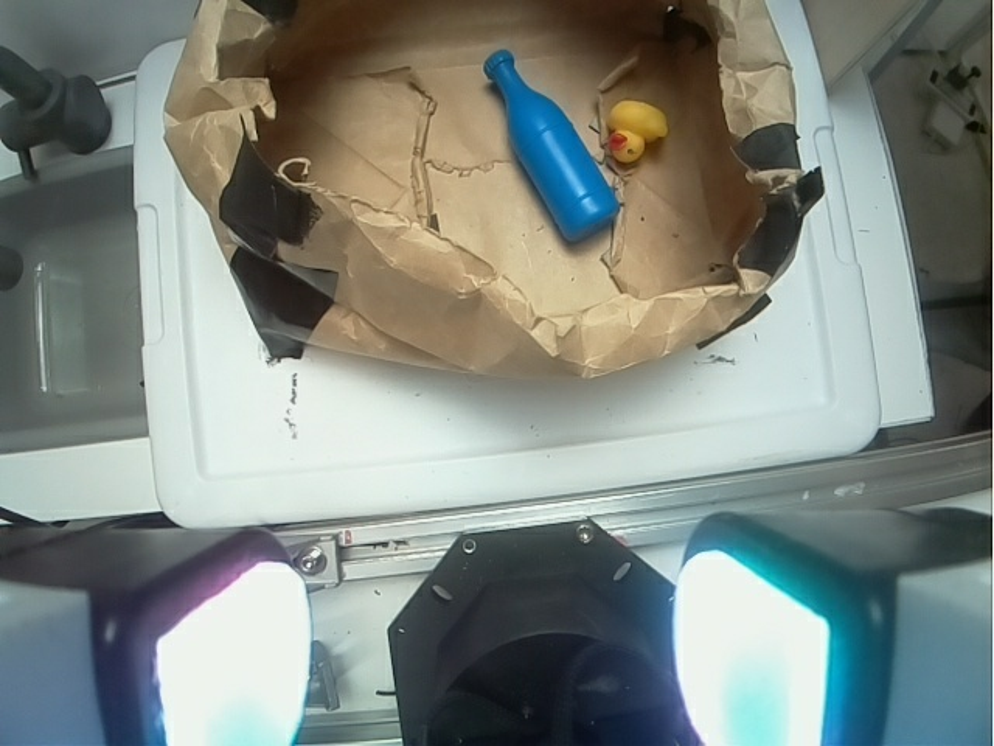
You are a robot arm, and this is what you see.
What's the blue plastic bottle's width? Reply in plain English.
The span of the blue plastic bottle from edge to edge is 34mm.
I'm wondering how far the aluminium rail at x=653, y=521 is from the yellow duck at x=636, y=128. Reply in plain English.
Measured in 3D, the distance from the yellow duck to the aluminium rail is 216mm.
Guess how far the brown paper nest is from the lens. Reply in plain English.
The estimated depth of the brown paper nest from the camera is 183mm.
